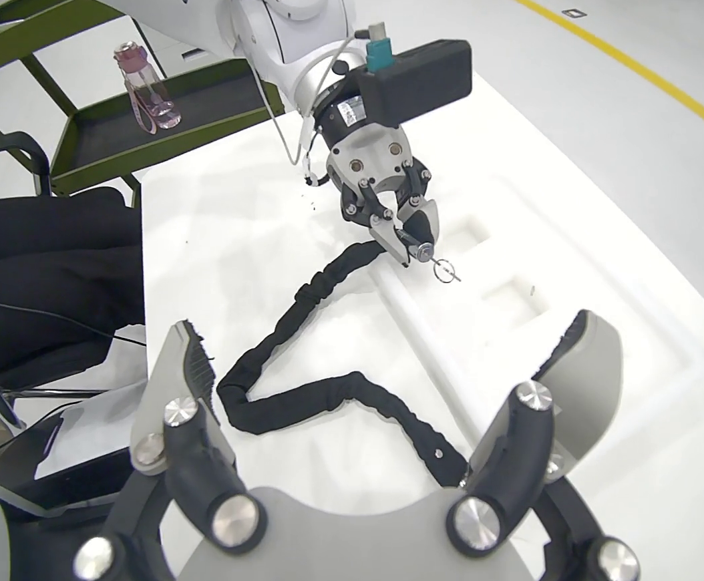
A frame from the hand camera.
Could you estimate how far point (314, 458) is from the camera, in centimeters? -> 30.2
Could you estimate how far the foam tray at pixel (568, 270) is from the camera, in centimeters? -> 32.4
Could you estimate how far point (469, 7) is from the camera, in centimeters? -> 197.5
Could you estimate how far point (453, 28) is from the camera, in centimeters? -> 186.4
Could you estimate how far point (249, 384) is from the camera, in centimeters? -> 34.0
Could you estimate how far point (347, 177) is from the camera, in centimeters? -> 27.8
